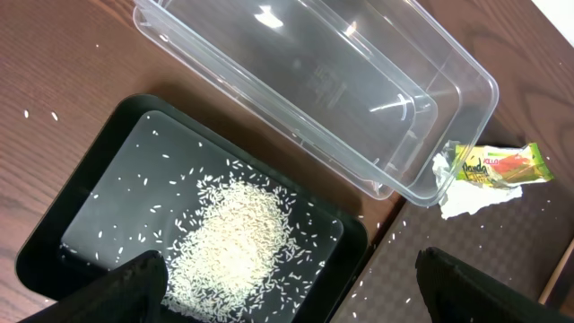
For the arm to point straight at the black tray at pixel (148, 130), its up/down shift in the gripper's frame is 2 cm down.
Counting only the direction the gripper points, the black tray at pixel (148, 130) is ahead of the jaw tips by 19 cm.
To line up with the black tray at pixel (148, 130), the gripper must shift left.
